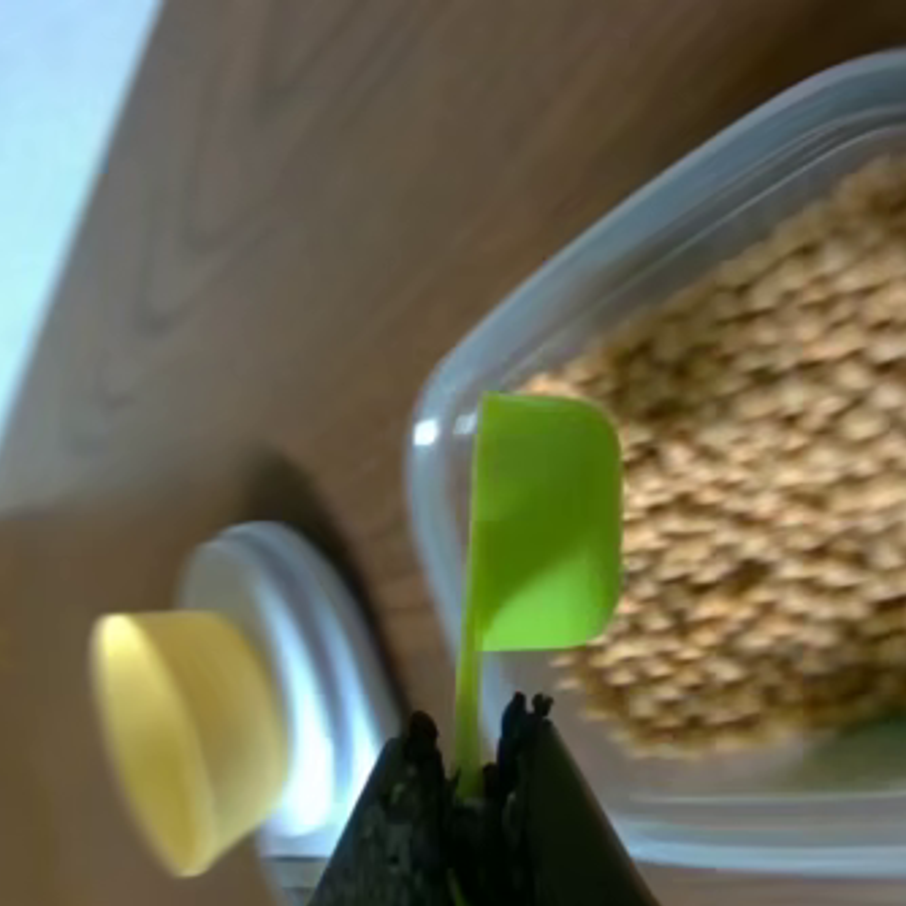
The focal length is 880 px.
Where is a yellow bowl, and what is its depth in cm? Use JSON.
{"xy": [188, 695], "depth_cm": 34.7}
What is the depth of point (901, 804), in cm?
14.0
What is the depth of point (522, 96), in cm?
26.5
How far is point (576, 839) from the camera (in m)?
0.068
